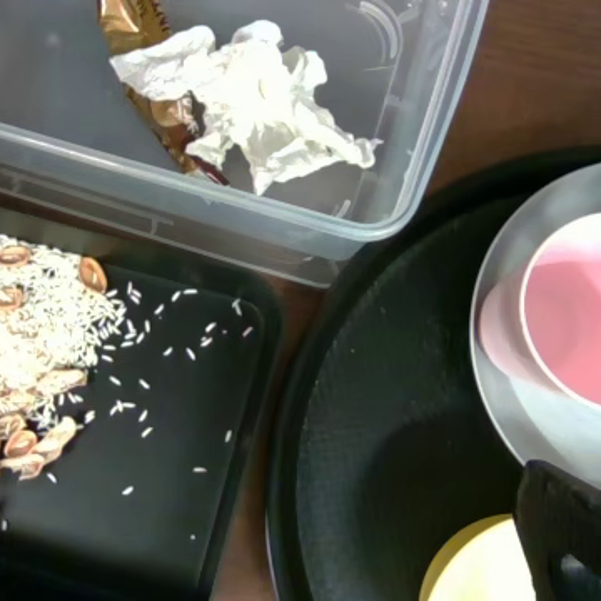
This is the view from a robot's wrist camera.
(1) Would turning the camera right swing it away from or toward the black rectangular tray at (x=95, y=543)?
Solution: away from
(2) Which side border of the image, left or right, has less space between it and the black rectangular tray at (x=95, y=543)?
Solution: left
